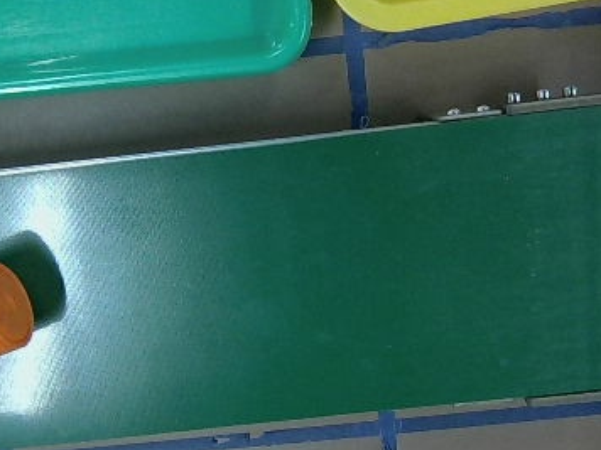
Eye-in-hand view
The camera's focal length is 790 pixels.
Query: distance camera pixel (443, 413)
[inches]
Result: Close to 19.4 in.
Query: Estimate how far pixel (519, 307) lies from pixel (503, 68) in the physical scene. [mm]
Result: That's roughly 141 mm.
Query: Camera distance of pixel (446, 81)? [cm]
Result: 45.3 cm from the camera.
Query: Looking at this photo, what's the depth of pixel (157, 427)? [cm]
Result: It's roughly 42.6 cm from the lens.
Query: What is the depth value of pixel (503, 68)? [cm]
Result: Depth: 45.0 cm.
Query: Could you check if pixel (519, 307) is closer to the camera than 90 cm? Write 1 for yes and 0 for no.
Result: 1
